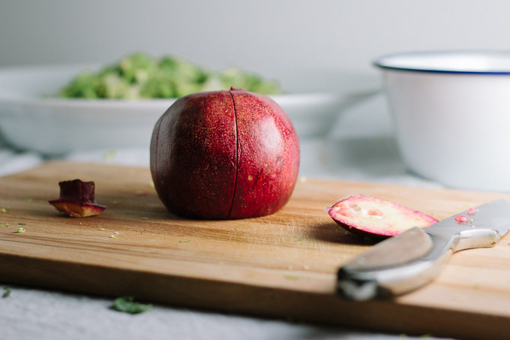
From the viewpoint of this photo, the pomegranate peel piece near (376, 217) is 53.3 centimeters away.
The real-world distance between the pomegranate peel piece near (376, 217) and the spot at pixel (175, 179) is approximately 13.1 centimeters.
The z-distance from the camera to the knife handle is 43.3 centimeters.
